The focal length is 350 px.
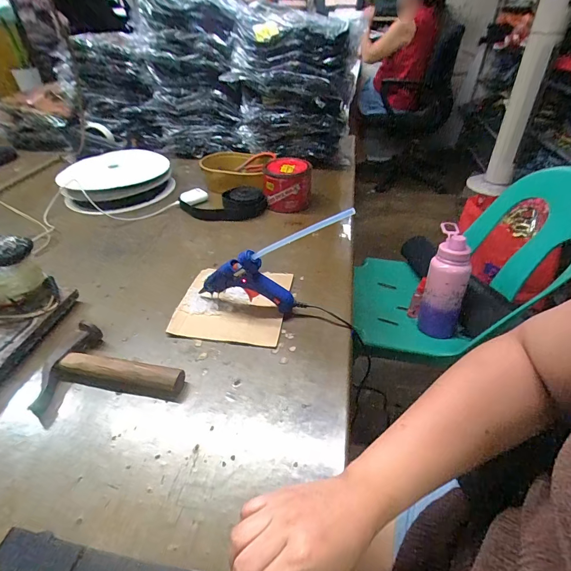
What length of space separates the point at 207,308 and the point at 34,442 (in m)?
0.25

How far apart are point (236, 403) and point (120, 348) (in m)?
0.19

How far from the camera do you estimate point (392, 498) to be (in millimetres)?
282

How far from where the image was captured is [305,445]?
1.182 feet

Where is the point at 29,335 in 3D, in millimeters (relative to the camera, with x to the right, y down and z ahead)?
(-339, 66, 460)

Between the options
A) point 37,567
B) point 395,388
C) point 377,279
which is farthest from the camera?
point 377,279

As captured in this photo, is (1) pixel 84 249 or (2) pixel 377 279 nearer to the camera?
(1) pixel 84 249

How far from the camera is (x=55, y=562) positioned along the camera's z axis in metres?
0.29

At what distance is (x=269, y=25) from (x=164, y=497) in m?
0.95

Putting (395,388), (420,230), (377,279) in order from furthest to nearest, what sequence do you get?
1. (420,230)
2. (377,279)
3. (395,388)

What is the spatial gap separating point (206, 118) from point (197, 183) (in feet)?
0.66

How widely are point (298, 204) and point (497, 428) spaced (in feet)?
1.93

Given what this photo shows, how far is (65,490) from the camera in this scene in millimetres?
333

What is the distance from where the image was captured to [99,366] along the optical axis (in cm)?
41.6

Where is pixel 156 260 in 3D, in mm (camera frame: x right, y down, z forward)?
(-242, -48, 655)

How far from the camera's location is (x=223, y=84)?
0.92 meters

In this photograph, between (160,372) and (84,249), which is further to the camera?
(84,249)

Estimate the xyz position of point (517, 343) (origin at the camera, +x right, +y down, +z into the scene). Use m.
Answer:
(0.217, 0.054, 0.325)

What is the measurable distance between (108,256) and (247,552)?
56.5 centimetres

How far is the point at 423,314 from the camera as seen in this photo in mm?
867

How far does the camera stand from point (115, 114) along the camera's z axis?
3.493 feet

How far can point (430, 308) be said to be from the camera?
33.70 inches

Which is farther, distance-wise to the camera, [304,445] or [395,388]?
[395,388]
